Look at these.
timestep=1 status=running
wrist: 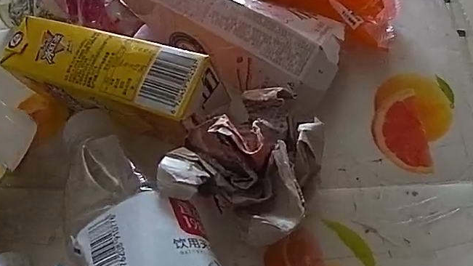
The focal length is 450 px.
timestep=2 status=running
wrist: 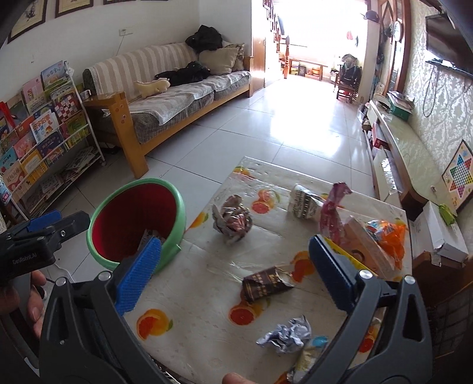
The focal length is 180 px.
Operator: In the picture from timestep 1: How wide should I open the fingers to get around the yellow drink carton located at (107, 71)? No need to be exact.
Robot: About 4 centimetres across.
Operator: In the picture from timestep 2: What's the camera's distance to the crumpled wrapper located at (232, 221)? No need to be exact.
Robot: About 31 centimetres from the camera.
